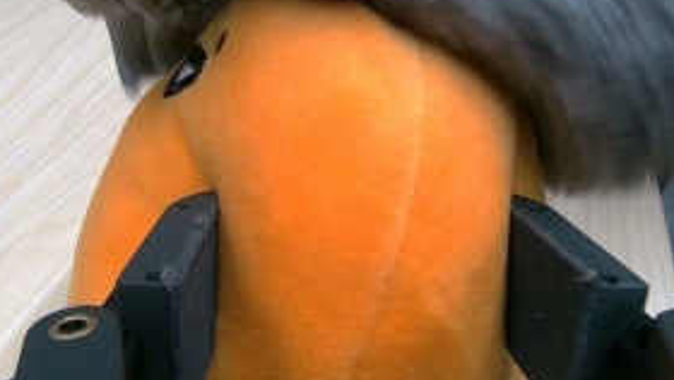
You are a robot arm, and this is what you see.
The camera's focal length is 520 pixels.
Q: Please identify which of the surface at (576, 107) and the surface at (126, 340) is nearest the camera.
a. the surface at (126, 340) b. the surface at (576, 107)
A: a.
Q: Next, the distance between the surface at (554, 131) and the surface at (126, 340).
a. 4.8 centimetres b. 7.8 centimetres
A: b.
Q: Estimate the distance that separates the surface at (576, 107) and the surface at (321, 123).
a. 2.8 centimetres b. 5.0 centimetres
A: b.
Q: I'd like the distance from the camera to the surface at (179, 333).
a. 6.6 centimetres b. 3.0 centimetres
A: a.
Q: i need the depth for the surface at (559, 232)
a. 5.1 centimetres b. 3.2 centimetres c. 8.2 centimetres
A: c.
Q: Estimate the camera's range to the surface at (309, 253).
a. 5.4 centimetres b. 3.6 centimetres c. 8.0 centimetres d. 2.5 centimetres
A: c.
